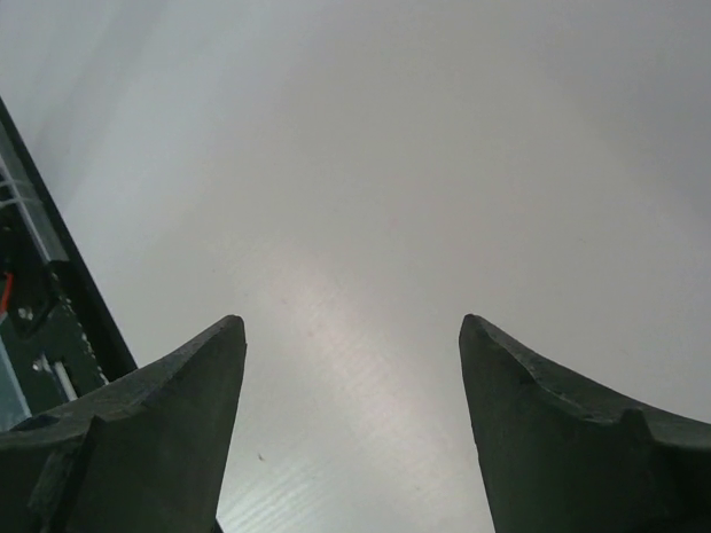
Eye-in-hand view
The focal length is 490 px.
Q1. What is the direct line distance between the point at (x=487, y=110) and the point at (x=70, y=95) in mm?
A1. 417 millimetres

Q2. is the point at (x=487, y=110) further away than 700 millimetres from cam
Write 1 for yes and 0 for no.
A2. 0

Q3. What is the direct line distance between the point at (x=61, y=234) and the point at (x=298, y=331) in mm?
A3. 303 millimetres

